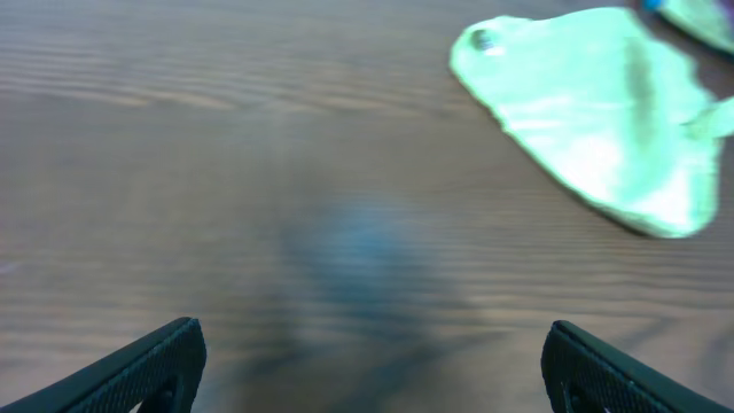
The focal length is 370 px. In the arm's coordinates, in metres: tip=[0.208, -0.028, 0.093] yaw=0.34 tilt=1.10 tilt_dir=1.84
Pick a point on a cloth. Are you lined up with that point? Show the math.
Cloth: pixel (590, 91)
Where the gripper would land if lowered straight down: (334, 405)
Error right in the image ~ 0.233 m
Error up in the image ~ 0.279 m
Image right, in the arm's axes = (cos(yaw), sin(yaw)) = (cos(0.34), sin(0.34)) = (0.943, 0.333)
Image up, in the arm's axes = (-sin(yaw), cos(yaw)) = (-0.333, 0.943)
Move = error right * image right + error up * image up = 0.233 * (0.943, 0.333) + 0.279 * (-0.333, 0.943) = (0.127, 0.341) m
Target = tip + move = (0.208, -0.028) + (0.127, 0.341) = (0.335, 0.313) m
Distance to move = sqrt(0.127**2 + 0.341**2) = 0.364 m
Lined up (within 0.02 m)? 0.364 >= 0.02, so no
